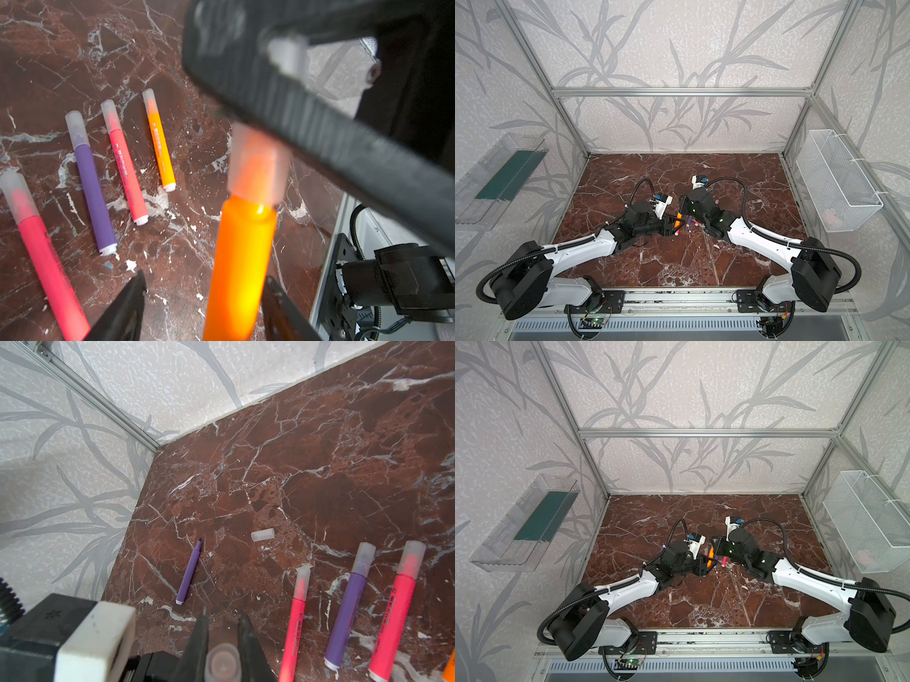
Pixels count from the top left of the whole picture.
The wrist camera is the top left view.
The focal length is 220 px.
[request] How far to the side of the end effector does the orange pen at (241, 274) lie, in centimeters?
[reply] right by 1.1 centimeters
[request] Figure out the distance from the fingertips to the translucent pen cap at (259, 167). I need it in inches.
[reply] 2.6 inches
